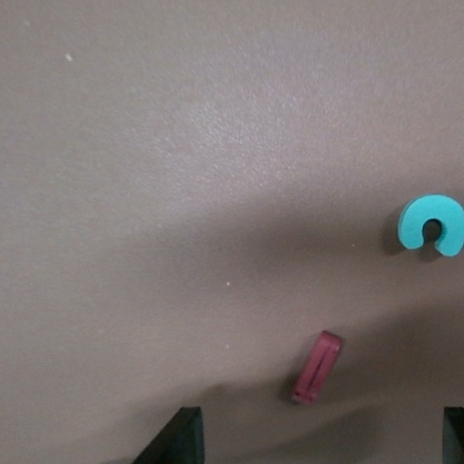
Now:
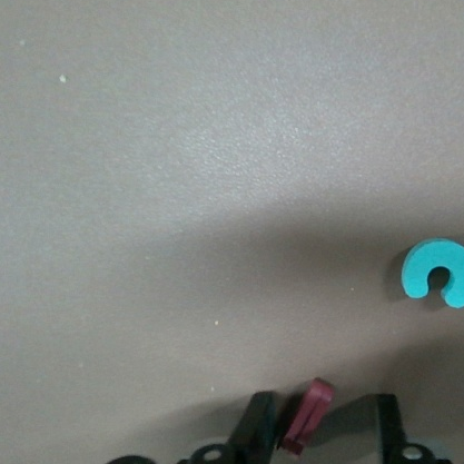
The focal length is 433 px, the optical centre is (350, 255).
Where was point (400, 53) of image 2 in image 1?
[386, 23]
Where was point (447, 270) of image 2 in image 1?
[440, 222]
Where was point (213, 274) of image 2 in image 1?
[222, 238]
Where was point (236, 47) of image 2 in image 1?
[233, 22]
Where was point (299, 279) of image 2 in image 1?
[304, 239]
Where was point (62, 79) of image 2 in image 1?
[69, 58]
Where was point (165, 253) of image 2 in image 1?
[176, 220]
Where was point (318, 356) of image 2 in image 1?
[325, 310]
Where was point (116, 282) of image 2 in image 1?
[131, 250]
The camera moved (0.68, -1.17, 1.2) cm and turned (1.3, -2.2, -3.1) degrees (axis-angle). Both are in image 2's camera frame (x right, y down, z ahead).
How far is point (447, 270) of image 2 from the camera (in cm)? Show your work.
Same point in image 1: (440, 222)
Lens distortion: small
With the camera's turn undone = (440, 222) rotated by (-1.3, 2.2, 3.1) degrees = (459, 237)
Disparity in y = 237 − 270 = -33 px
Pixels from centre = 237 − 255 = -18 px
Depth = (focal length × move down − pixels from centre × move ahead) / disparity = (433 × (-1.17) − (-18) × 1.2) / (-33) = (-506.61 − (-21.6)) / (-33) = -485.01 / (-33) = 14.7 cm
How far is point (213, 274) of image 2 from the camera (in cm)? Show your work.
Same point in image 1: (222, 238)
Lens distortion: small
With the camera's turn undone = (222, 238) rotated by (-1.3, 2.2, 3.1) degrees = (241, 242)
Disparity in y = 242 − 274 = -32 px
Pixels from centre = 242 − 255 = -13 px
Depth = (focal length × move down − pixels from centre × move ahead) / disparity = (433 × (-1.17) − (-13) × 1.2) / (-32) = (-506.61 − (-15.6)) / (-32) = -491.01 / (-32) = 15.3 cm
